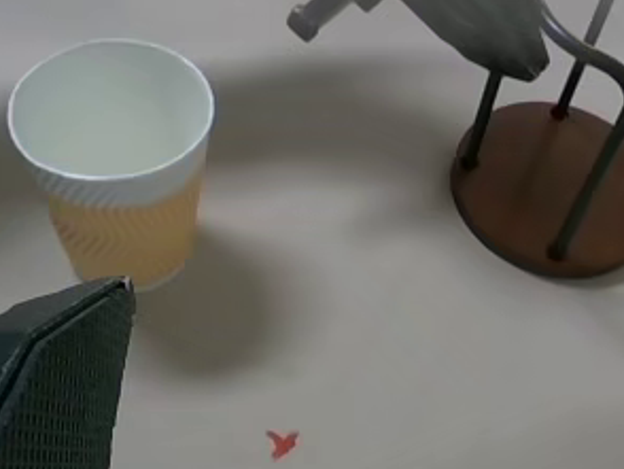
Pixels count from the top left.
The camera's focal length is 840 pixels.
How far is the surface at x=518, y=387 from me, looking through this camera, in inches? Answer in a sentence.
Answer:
The camera is separated from the surface at x=518, y=387 by 13.7 in.
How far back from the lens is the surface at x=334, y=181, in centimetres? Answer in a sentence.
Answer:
Measured from the camera, the surface at x=334, y=181 is 40.2 cm away.
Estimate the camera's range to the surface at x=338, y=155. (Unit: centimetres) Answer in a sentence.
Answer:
The camera is separated from the surface at x=338, y=155 by 41.2 cm.
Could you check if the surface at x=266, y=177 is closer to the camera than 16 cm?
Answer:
no
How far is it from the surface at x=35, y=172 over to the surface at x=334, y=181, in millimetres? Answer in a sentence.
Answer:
In the real scene, the surface at x=35, y=172 and the surface at x=334, y=181 are separated by 152 mm, point to point.
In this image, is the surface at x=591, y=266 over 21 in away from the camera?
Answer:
no
